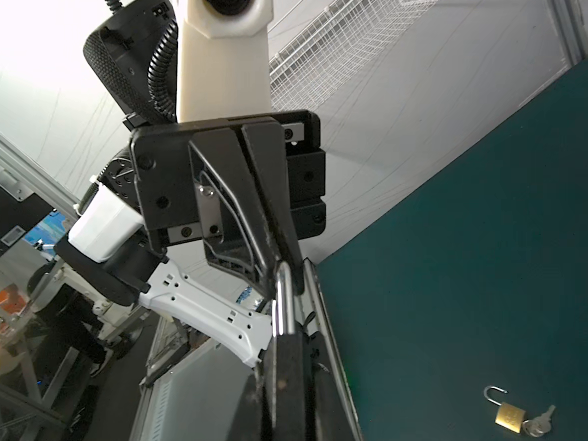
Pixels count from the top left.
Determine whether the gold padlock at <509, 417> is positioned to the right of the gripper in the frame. yes
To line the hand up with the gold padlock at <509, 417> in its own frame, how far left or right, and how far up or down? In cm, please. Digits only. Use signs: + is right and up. (24.9, -28.8)
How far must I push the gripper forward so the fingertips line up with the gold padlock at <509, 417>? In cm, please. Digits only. 17.1
